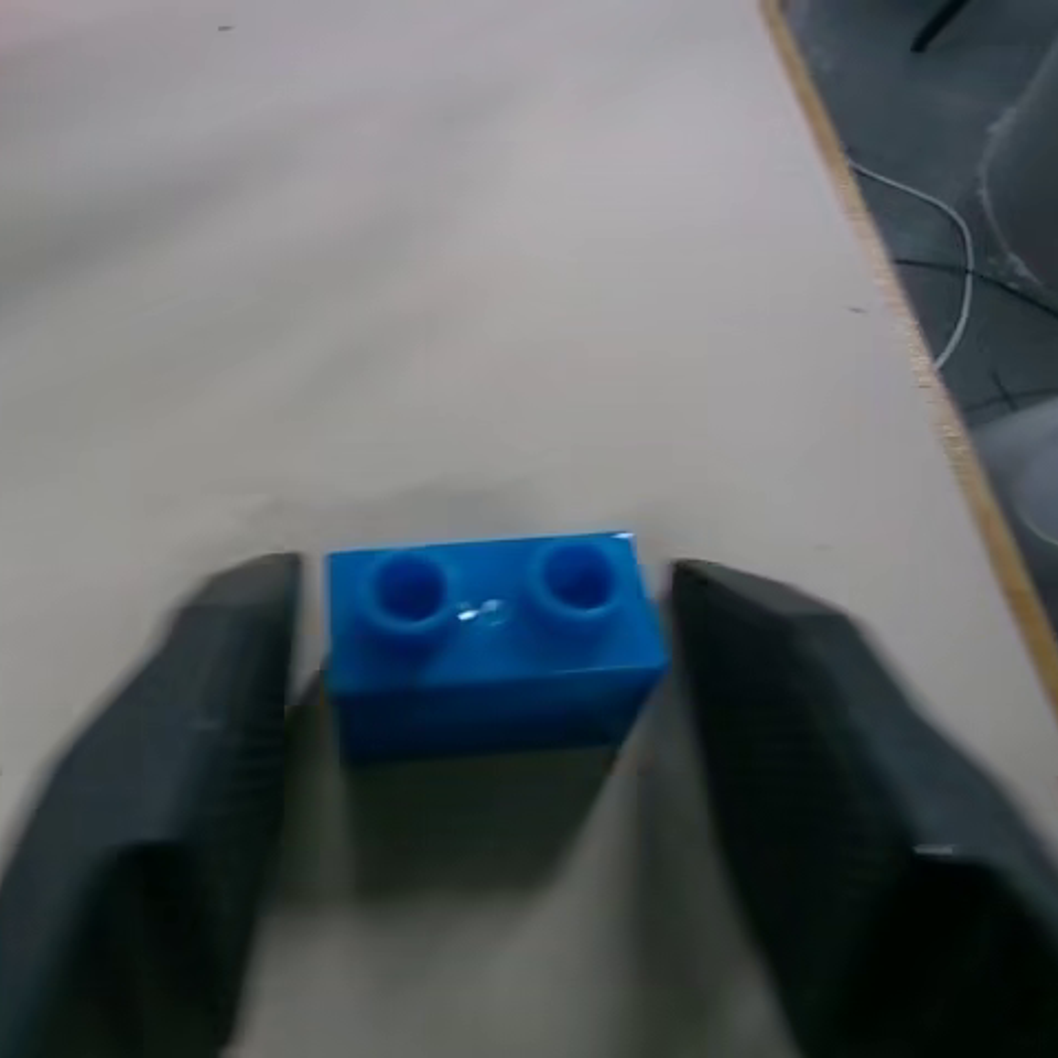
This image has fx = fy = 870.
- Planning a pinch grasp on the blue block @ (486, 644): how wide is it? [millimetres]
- 23 millimetres
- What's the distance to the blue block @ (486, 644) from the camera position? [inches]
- 3.4 inches
